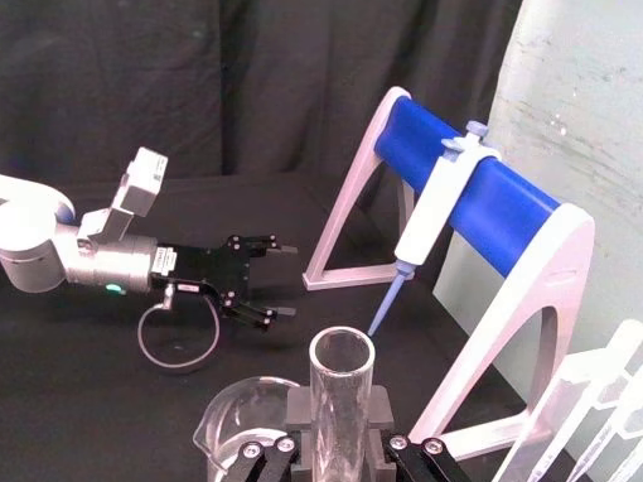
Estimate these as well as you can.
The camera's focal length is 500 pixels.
Looking at the point at (269, 343) and the point at (115, 422), what sits nearer the lens is the point at (115, 422).
The point at (631, 81) lies at roughly 70.7 centimetres from the camera.
The estimated depth of the point at (487, 154) from the camera is 43.6 centimetres.
From the lens, the point at (25, 164) is about 80.5 centimetres away.
The point at (88, 227) is at a depth of 44.6 centimetres.
The estimated depth of the point at (182, 211) from the camera is 81.6 centimetres.
